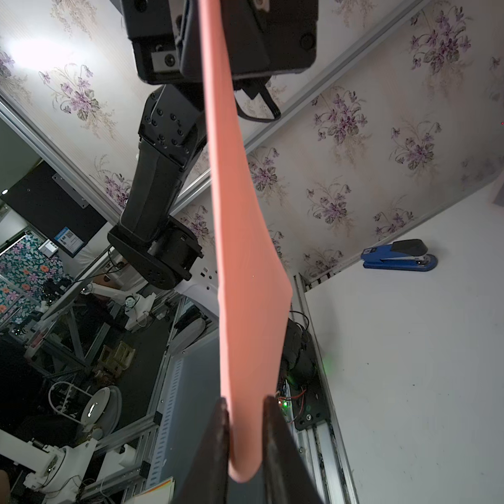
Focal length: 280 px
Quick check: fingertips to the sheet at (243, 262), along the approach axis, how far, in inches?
Approx. 0.9 in.
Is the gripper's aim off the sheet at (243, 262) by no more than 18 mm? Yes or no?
No.
